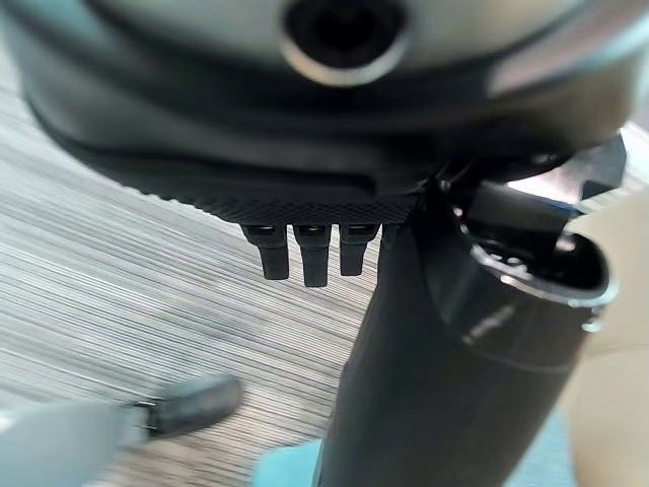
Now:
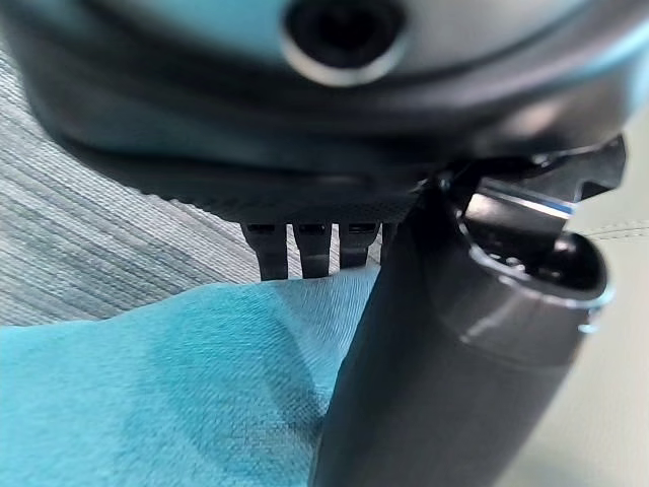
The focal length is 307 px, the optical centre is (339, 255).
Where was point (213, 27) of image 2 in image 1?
on the gripper
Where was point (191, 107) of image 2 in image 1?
on the gripper
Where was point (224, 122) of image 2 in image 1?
on the gripper
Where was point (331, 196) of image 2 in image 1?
on the gripper
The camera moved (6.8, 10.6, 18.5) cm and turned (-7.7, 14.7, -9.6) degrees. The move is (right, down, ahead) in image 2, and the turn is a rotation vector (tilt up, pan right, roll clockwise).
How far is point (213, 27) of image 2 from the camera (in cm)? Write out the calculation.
Match in image 1: it moves with the camera, so can't triangulate
Depth ≈ 4.3 cm
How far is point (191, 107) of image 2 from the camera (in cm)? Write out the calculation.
Match in image 1: it moves with the camera, so can't triangulate
Depth ≈ 5.2 cm
